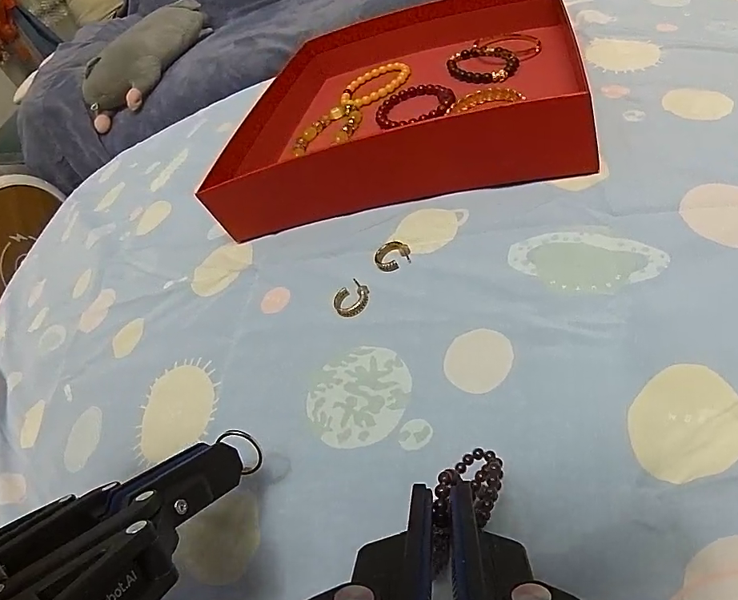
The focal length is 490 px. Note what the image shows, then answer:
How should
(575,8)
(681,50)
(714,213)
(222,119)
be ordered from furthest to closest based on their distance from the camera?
1. (222,119)
2. (575,8)
3. (681,50)
4. (714,213)

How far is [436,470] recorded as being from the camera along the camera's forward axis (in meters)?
0.177

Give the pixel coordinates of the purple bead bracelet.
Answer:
[480, 472]

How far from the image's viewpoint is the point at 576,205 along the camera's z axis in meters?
0.231

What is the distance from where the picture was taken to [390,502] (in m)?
0.176

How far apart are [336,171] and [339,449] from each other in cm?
15.3

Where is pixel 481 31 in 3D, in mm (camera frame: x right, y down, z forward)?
(92, -251, 402)

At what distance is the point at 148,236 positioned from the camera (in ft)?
1.388

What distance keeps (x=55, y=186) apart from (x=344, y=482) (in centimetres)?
141.8

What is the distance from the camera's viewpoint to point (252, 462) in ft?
0.713

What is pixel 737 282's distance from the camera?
0.167 m

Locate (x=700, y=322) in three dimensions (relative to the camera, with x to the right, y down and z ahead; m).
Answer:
(0.130, 0.005, 0.165)

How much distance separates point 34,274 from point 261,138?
42.9 cm

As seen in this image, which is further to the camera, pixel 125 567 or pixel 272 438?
pixel 272 438

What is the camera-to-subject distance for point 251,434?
22.8 cm

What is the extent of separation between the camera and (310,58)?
1.487 feet
